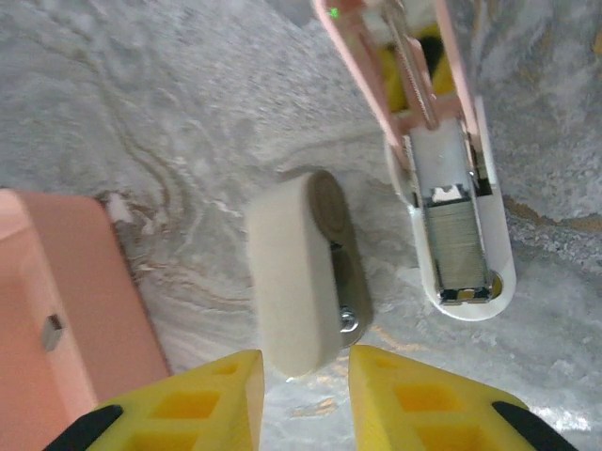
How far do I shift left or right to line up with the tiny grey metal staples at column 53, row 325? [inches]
6.5 inches left
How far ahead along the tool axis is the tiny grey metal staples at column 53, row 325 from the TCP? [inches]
4.7 inches
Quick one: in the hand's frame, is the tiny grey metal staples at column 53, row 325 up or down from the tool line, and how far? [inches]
3.5 inches down
